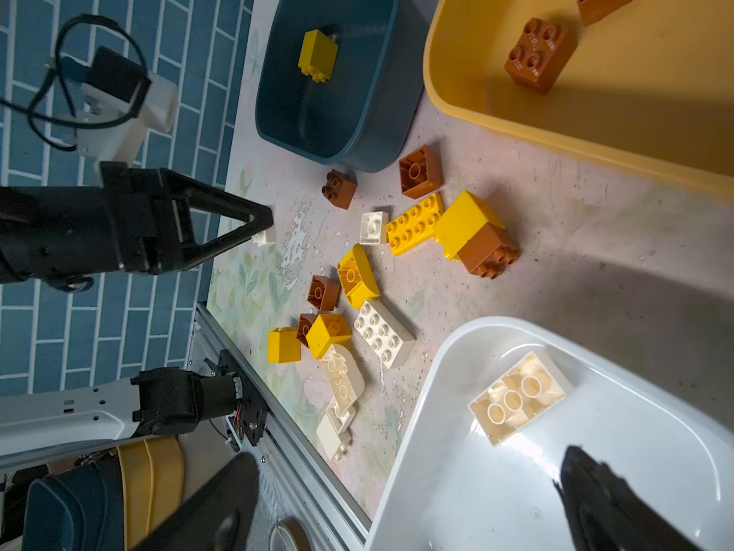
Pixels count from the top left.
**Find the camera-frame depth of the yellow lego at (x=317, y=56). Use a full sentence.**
Along the camera's viewing axis, the yellow lego at (x=317, y=56) is 407 mm out.

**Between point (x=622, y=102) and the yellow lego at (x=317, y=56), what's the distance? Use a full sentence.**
A straight line from point (x=622, y=102) to the yellow lego at (x=317, y=56) would be 350 mm long.

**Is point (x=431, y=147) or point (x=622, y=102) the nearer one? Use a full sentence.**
Looking at point (x=431, y=147) and point (x=622, y=102), what sits nearer the lens is point (x=622, y=102).

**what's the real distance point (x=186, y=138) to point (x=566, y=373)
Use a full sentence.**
In the real scene, point (x=186, y=138) and point (x=566, y=373) are separated by 786 mm, point to point.

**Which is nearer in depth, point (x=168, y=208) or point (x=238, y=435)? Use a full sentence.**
Between point (x=168, y=208) and point (x=238, y=435), the one closer to the camera is point (x=168, y=208).

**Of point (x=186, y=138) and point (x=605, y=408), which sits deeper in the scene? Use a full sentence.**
Ranking point (x=186, y=138) and point (x=605, y=408) by depth, the farther comes out as point (x=186, y=138).

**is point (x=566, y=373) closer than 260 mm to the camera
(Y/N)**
Y

